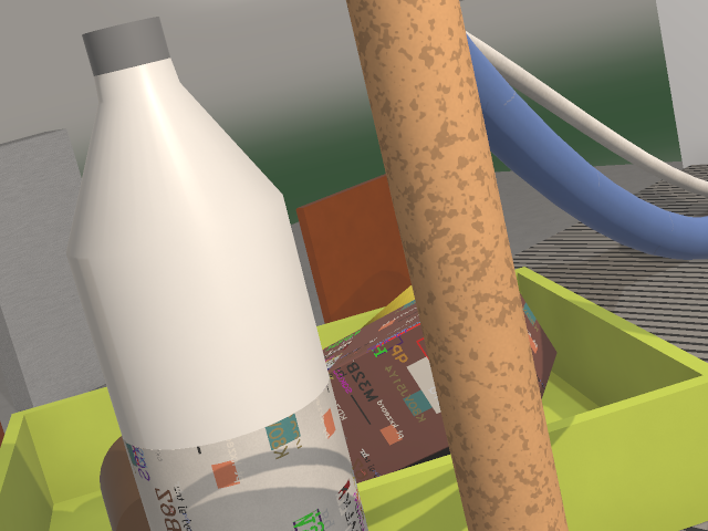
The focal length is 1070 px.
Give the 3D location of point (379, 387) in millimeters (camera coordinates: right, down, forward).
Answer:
(15, 70, 616)

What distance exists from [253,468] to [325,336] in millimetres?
399

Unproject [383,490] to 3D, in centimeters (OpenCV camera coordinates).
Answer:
(1.4, 10.9, 52.1)

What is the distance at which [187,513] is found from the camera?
1.354 ft

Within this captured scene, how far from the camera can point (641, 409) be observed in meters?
0.541

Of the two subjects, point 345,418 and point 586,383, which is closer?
point 345,418

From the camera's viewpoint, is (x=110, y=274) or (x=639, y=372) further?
(x=639, y=372)

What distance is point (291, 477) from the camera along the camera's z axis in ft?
1.355

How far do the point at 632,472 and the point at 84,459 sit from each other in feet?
1.364

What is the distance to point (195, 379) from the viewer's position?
39.6cm

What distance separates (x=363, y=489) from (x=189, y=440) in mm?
142

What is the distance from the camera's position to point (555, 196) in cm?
26.6

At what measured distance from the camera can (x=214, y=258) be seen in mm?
389

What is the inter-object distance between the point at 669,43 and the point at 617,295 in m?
0.546

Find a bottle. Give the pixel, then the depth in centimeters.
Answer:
(200,311), 39.1 centimeters

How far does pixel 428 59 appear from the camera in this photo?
210 mm

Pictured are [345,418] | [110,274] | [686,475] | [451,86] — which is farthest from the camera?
[345,418]

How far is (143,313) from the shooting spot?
392 millimetres
